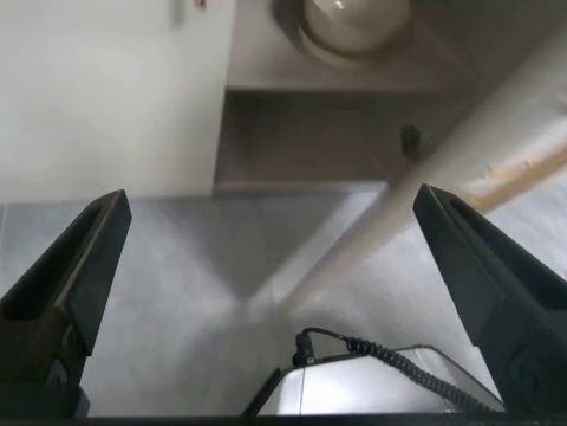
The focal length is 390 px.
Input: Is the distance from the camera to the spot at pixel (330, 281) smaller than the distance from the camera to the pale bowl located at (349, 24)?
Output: No.
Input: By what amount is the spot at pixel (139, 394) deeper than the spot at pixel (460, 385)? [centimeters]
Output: 9.0 centimetres.
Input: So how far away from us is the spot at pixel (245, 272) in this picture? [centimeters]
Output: 79.8 centimetres.
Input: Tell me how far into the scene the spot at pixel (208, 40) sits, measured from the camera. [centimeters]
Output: 39.7 centimetres.
